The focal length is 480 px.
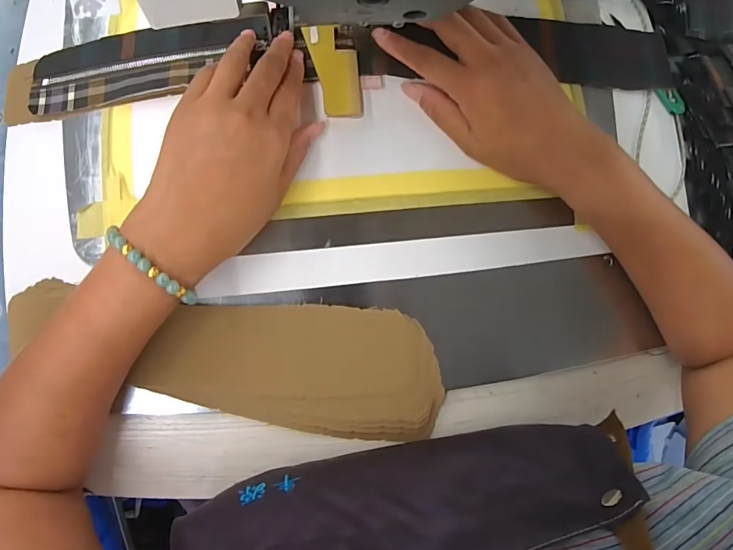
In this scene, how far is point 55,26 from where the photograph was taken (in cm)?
28.1

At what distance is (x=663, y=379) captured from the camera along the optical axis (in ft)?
1.175

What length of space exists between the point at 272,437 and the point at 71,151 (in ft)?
0.812

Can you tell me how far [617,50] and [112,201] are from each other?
0.413 meters

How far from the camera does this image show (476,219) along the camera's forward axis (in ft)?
1.068

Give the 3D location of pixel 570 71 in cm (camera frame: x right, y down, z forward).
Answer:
(16.0, -15.8, 32.9)

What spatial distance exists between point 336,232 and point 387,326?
68 millimetres

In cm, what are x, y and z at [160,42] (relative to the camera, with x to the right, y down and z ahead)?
(-14.8, -16.2, 29.0)

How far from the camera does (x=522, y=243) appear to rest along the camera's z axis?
32.7 cm

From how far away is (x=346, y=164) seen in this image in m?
0.314

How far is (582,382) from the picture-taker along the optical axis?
1.140 ft

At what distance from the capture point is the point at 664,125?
0.343 m

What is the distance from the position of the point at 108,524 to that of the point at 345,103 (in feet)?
2.391

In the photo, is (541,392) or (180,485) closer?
(180,485)

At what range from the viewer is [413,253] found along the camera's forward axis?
1.044 ft

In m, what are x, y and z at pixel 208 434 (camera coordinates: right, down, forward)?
(-0.110, 0.113, 0.311)

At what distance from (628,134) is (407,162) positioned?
0.628ft

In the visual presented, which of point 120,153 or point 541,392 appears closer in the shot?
point 120,153

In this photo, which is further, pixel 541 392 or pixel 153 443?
pixel 541 392

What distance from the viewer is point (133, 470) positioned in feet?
1.004

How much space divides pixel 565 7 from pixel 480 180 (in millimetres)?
179
